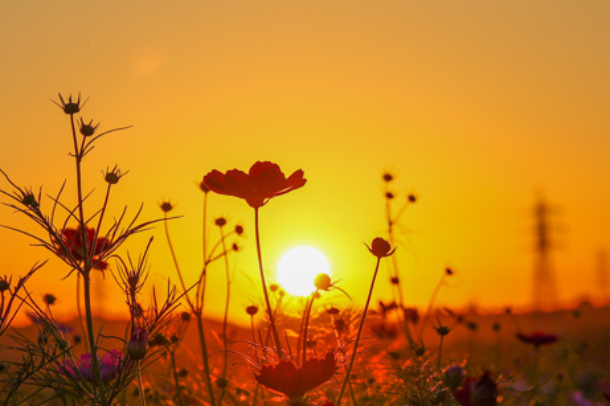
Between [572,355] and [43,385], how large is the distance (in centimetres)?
426

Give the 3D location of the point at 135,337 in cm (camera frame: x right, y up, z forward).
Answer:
(-35, -28, 204)

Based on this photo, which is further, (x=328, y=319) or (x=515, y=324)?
(x=515, y=324)

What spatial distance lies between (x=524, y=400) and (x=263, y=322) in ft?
5.95

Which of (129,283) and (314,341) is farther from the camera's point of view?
(314,341)

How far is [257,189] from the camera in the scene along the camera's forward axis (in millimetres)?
2485

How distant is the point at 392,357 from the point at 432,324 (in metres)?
0.21

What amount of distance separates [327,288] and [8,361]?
84cm

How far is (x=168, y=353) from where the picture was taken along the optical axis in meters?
2.72

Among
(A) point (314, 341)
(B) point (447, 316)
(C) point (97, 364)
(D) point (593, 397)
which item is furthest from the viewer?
(D) point (593, 397)

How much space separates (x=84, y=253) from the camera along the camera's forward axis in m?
1.89

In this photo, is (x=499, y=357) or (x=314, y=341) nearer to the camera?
(x=314, y=341)

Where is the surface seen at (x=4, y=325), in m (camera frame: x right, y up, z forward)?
(-0.62, -0.26, 2.03)

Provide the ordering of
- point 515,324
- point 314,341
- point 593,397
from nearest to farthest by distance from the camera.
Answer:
point 314,341
point 593,397
point 515,324

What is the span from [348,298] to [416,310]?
0.87m

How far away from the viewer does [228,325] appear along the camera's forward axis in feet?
11.4

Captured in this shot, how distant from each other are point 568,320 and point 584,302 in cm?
325

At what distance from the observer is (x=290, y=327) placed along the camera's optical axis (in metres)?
2.75

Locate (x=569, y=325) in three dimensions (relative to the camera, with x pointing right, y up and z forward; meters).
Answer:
(2.23, -1.04, 8.92)

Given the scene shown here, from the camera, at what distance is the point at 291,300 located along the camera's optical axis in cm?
296

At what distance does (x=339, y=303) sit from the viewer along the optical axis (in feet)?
9.60

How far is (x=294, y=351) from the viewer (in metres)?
2.67

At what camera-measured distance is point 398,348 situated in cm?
333
